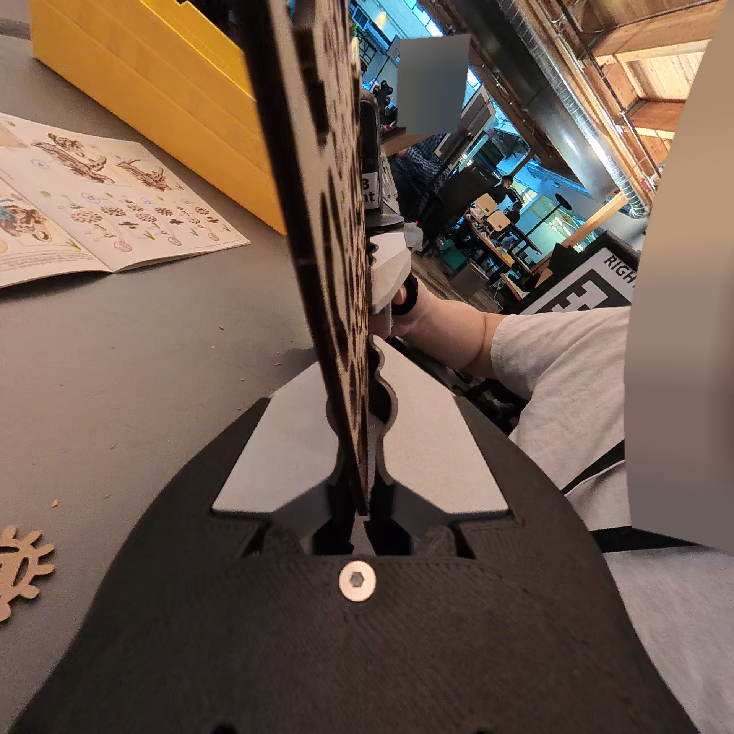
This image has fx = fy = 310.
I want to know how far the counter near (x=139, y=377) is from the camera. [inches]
~6.8in
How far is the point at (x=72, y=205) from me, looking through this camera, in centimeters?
~20.8cm
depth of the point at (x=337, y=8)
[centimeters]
~6.4cm
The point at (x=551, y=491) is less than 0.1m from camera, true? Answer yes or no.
Yes
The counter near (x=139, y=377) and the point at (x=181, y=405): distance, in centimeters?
~2.7cm
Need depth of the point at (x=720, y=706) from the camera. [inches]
~6.6in
